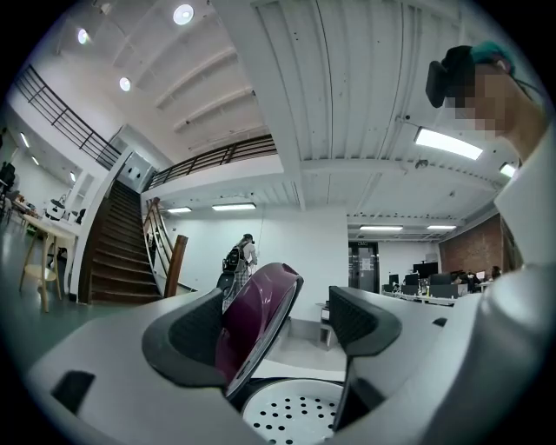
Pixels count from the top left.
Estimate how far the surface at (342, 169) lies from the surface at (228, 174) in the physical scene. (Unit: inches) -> About 75.4 in
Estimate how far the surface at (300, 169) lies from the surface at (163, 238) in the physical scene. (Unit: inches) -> About 119.1 in
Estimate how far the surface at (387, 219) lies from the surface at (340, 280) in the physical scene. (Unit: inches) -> About 95.8 in
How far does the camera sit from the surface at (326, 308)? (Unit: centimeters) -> About 187.2 cm
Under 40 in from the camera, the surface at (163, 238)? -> No
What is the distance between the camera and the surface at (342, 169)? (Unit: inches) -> About 67.3 in
